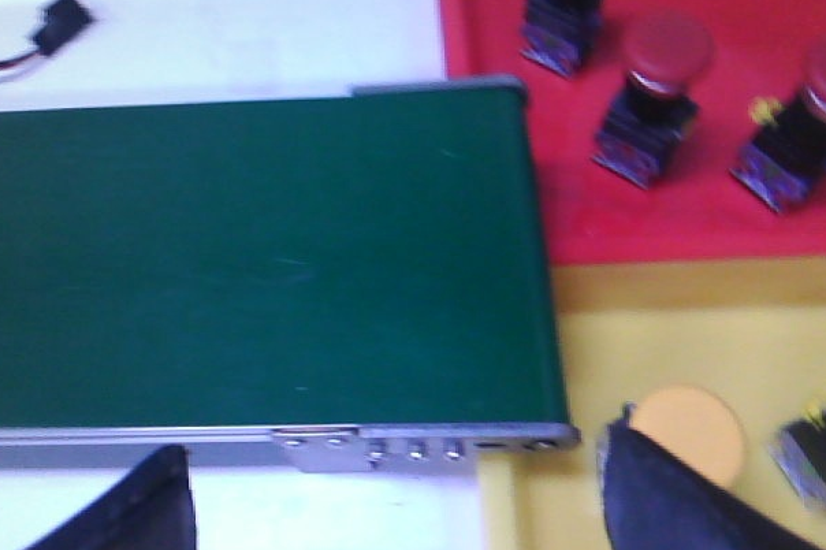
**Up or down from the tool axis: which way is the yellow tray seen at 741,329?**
Down.

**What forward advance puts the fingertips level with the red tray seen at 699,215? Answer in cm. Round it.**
25 centimetres.

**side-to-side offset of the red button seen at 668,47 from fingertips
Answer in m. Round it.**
Right 0.12 metres.

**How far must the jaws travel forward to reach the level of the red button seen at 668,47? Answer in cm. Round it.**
22 centimetres.

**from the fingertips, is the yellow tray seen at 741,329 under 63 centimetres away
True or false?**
True.

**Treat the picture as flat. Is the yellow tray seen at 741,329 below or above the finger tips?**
Above.

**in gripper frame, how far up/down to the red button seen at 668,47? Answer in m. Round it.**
Up 0.07 metres.

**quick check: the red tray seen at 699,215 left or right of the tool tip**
Right.

